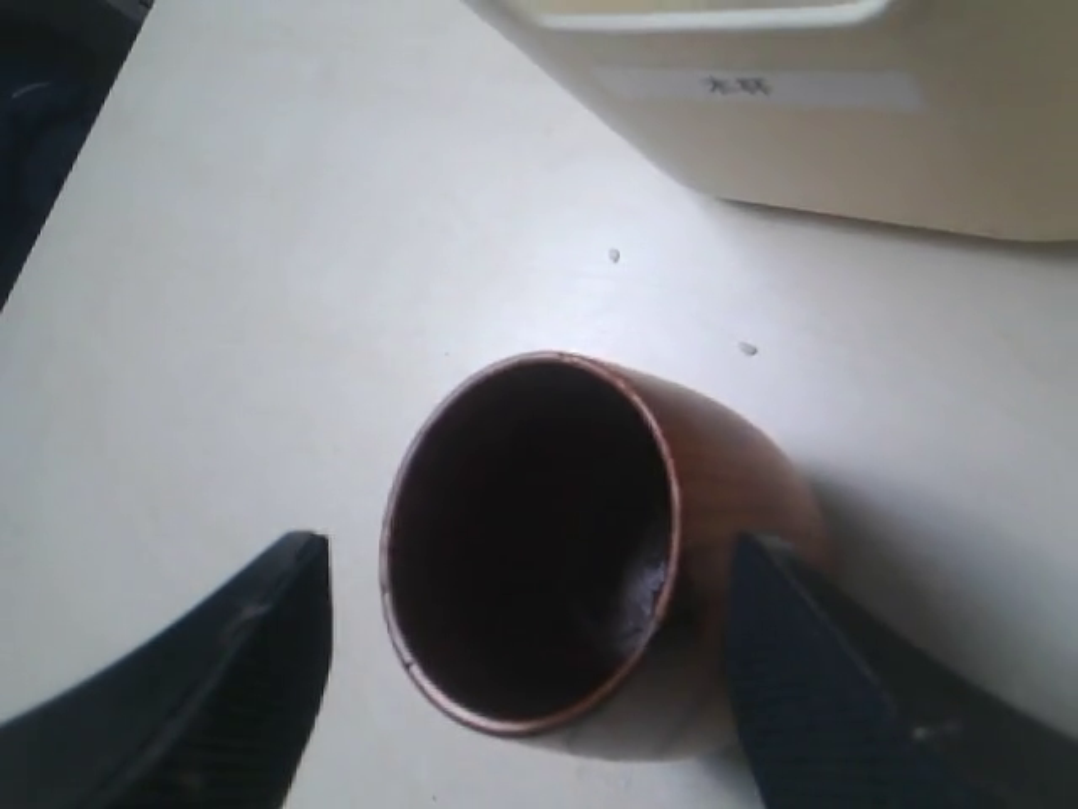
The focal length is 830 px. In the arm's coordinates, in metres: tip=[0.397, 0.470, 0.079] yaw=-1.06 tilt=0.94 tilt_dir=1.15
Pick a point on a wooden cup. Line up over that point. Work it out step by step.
Wooden cup: at (575, 496)
Spot straight below the gripper: (787, 621)
Gap right in the image ≈ -0.037 m
Gap up in the image ≈ 0.028 m
Image right, in the arm's axes = (cos(yaw), sin(yaw)) = (cos(-1.06), sin(-1.06)) = (0.489, -0.872)
Image up, in the arm's axes = (-sin(yaw), cos(yaw)) = (0.872, 0.489)
Move = gap right × image right + gap up × image up = -0.037 × (0.489, -0.872) + 0.028 × (0.872, 0.489) = (0.006, 0.046) m
New position = tip + move = (0.397, 0.470) + (0.006, 0.046) = (0.403, 0.516) m
Distance to move = √(0.006² + 0.046²) = 0.046 m
Lined up already (within 0.02 m)? 0.046 ≥ 0.02, so no
